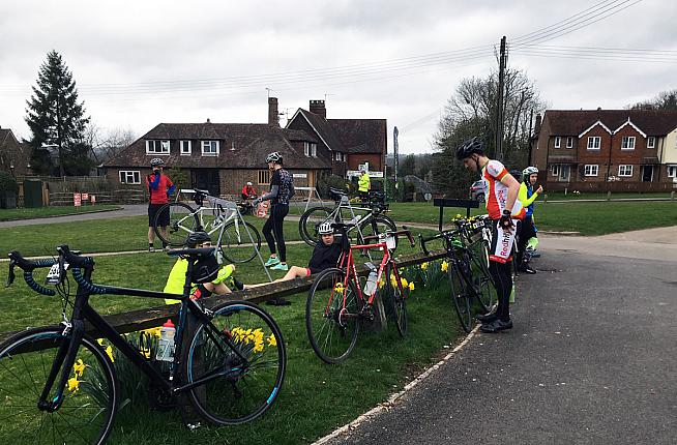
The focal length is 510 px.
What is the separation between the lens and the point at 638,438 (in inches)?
135

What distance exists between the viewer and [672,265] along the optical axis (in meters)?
10.2

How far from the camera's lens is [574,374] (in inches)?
180

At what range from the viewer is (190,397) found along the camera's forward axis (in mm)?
3295

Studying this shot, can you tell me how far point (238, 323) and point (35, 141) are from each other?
55351mm

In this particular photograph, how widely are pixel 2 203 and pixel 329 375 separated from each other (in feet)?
105

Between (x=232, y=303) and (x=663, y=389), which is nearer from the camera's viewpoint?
(x=232, y=303)

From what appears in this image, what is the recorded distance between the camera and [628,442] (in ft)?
11.1

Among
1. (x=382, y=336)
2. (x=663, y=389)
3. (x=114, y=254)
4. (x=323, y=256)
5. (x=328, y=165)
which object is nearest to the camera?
(x=663, y=389)

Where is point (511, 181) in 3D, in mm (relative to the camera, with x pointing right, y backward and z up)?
(1844, -5434, 435)

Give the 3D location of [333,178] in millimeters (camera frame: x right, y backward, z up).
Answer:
(-389, -42719, 3678)

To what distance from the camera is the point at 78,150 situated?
51.4 meters

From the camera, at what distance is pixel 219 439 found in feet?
10.8

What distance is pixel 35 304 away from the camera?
663 centimetres

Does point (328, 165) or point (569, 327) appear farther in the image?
point (328, 165)

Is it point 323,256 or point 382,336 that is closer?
point 382,336

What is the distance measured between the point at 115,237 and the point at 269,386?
39.9 feet

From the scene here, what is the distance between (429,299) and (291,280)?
2626mm

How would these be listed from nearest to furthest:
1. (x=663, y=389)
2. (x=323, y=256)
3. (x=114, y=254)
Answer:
1. (x=663, y=389)
2. (x=323, y=256)
3. (x=114, y=254)

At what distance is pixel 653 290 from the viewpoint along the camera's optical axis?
7.92 meters

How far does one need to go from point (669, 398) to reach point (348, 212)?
7.88m

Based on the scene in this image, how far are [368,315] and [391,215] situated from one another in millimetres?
15768

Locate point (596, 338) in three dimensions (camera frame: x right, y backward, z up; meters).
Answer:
(2.81, -5.56, -1.27)
